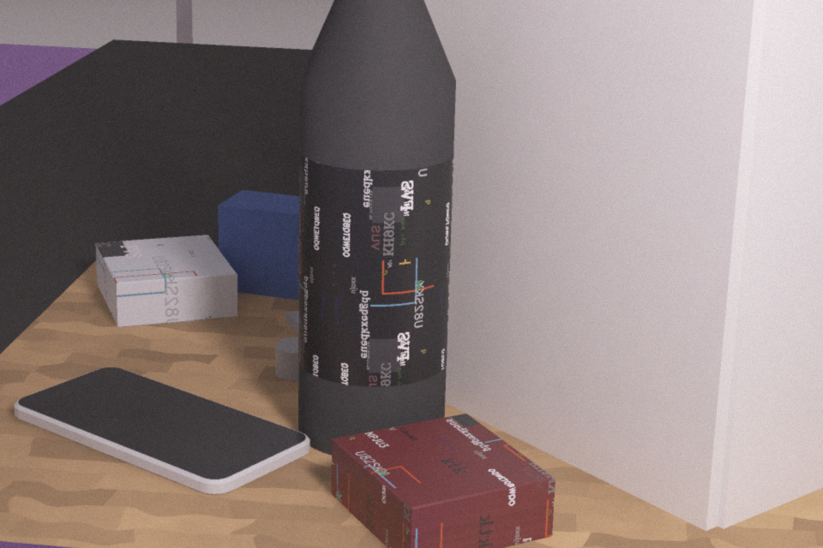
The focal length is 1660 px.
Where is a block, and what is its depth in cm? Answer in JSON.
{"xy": [261, 242], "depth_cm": 104.9}
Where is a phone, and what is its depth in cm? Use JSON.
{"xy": [164, 430], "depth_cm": 83.7}
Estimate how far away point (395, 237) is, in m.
0.793
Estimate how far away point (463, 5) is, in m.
0.830
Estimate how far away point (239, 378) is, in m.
0.928
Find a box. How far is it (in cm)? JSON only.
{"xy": [442, 486], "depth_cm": 73.3}
